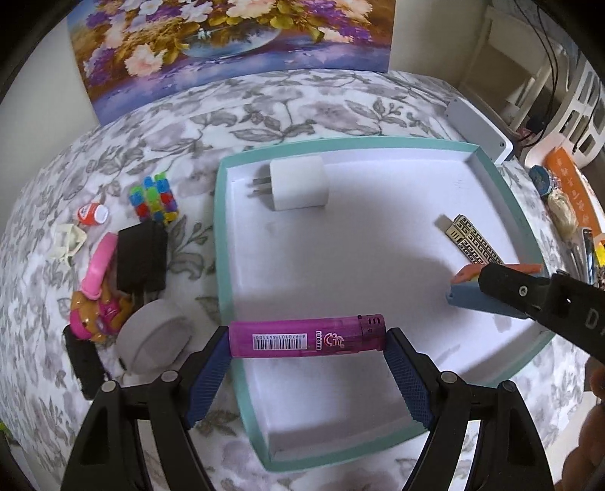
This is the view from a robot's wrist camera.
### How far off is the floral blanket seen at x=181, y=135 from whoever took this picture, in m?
0.223 metres.

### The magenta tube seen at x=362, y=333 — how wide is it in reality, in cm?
1.8 centimetres.

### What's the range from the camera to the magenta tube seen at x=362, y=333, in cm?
10.9 centimetres.

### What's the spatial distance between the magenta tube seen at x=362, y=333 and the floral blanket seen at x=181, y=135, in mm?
289 millimetres.

